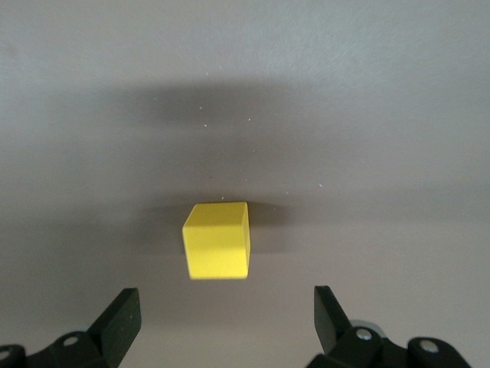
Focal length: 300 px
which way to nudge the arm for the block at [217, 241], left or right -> left
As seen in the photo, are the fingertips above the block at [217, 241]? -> No.
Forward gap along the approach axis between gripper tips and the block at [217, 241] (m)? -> The block at [217, 241] is 0.081 meters ahead.
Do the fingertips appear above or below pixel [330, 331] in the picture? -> In the picture, the fingertips are above pixel [330, 331].
